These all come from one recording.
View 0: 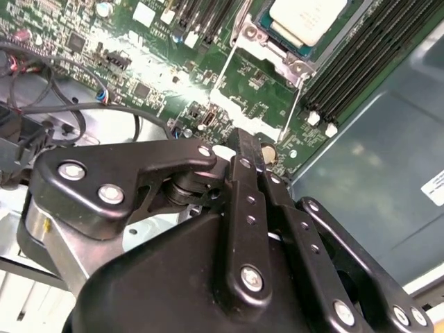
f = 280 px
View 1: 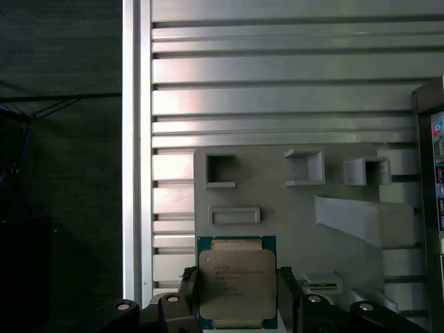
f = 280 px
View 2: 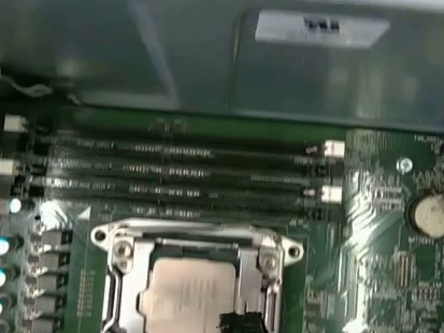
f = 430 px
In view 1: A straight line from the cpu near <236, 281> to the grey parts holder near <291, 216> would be 18.8 cm long.
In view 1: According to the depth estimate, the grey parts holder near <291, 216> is 32.0 cm from the camera.
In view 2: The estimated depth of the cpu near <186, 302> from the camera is 19.7 cm.
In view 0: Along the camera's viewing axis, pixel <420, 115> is 18.2 cm out.
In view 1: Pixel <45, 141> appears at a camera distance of 118.4 cm.
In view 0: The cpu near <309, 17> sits 19.2 cm from the camera.
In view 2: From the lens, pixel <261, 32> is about 10.8 cm away.
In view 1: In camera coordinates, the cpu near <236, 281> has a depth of 14.8 cm.
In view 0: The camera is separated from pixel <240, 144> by 14.8 cm.
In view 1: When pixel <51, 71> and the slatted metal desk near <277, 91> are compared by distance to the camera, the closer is the slatted metal desk near <277, 91>.
